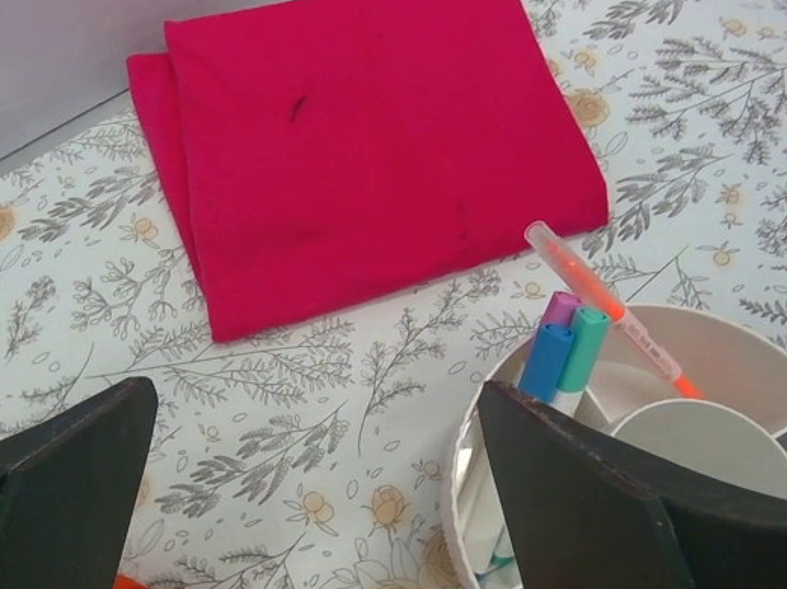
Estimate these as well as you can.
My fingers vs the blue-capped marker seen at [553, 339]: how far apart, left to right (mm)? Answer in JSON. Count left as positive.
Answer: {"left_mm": -82}
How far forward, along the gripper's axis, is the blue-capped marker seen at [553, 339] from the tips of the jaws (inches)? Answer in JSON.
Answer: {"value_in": 1.8}
